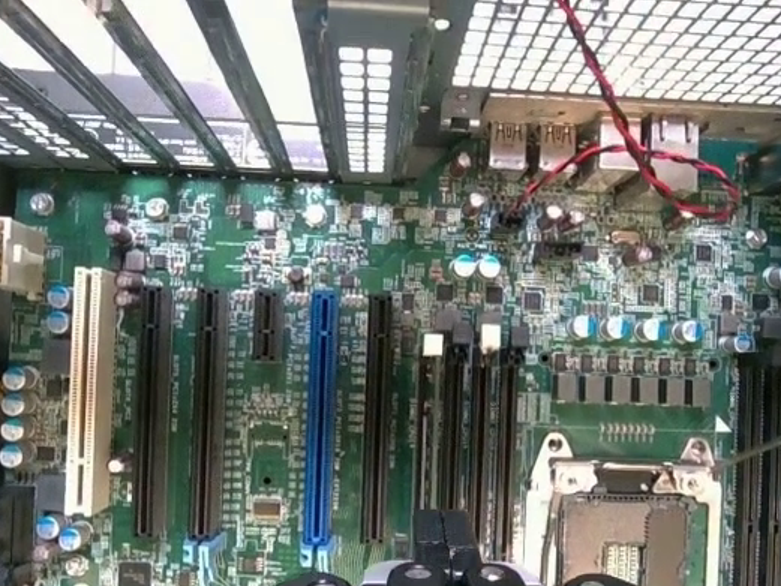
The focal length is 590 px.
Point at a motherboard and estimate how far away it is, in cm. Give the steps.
Pixel: (270, 367)
Opposite edges: (5, 427), (740, 388)
Apparent size = √((740 − 5)² + (427 − 388)²) = 736 px
Actual size ≈ 27.3 cm
Depth = focal length × actual size / apparent size = 590 × 27.3 / 736 = 21.9 cm
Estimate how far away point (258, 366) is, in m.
0.220
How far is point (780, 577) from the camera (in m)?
0.227
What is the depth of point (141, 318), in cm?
20.9
